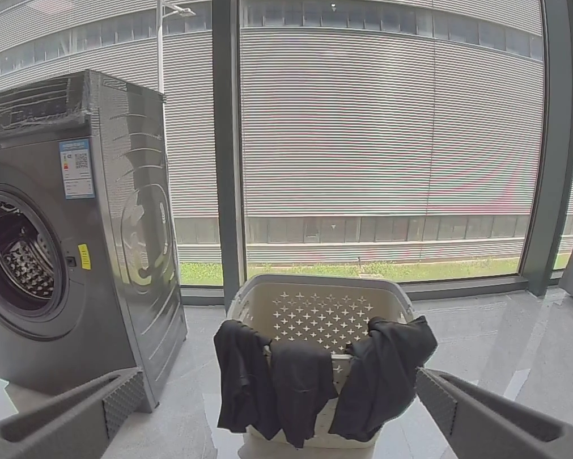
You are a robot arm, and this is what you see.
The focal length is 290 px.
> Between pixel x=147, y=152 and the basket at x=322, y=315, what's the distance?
62.4 centimeters
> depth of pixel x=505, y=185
117.7 centimeters
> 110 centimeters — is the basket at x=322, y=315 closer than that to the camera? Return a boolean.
true
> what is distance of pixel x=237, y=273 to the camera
110.2 centimeters
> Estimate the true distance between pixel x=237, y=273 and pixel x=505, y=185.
126.1 centimeters
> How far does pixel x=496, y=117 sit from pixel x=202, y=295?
149.9 centimeters
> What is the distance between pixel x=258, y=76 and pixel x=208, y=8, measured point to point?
32.6 centimeters
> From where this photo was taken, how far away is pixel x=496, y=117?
107.6 centimeters
